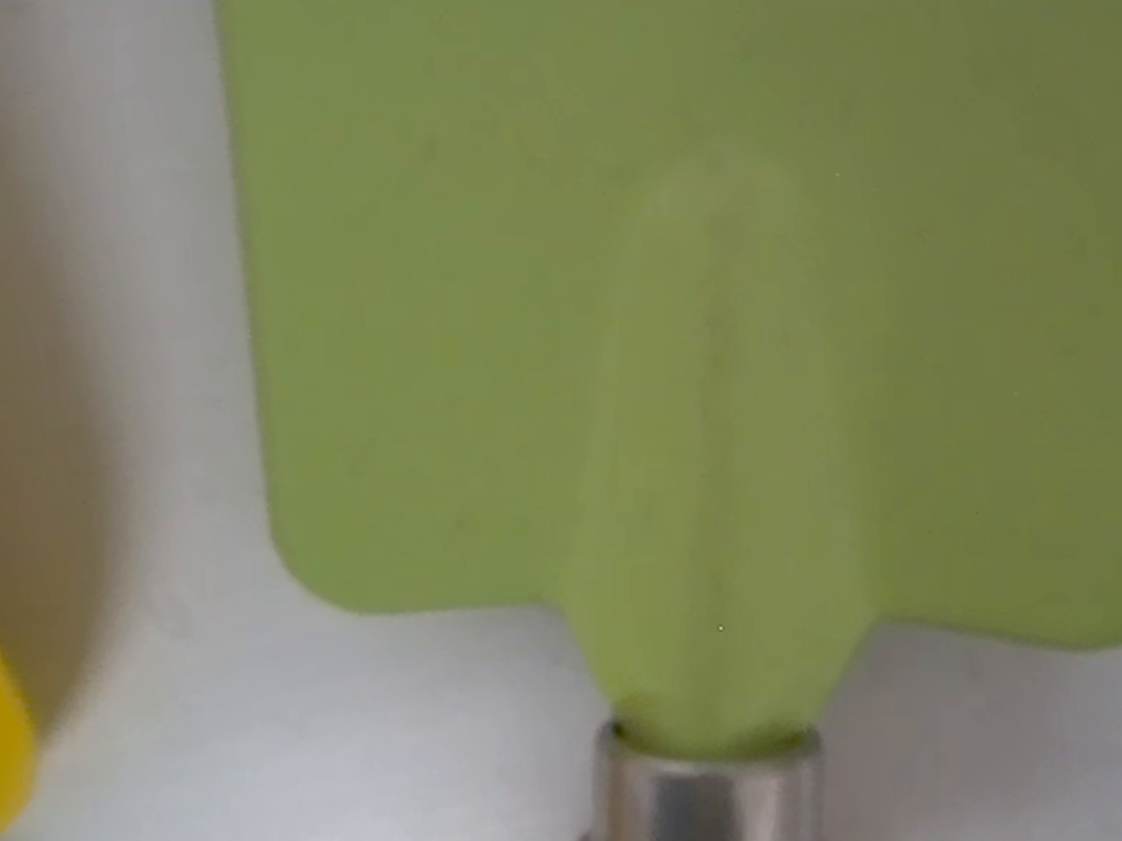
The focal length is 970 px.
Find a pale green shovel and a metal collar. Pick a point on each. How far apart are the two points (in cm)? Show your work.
Pale green shovel: at (747, 132), depth ≈ 7.1 cm
Metal collar: at (701, 820), depth ≈ 7.2 cm
Offset across the image ≈ 4.7 cm
Depth offset = 7.2 − 7.1 = 0.1 cm
Total distance = √(offset across the image² + depth offset²) = √(4.7² + 0.1²) = 4.7 cm
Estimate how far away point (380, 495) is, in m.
0.073
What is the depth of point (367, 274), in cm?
7.1
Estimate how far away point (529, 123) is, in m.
0.070
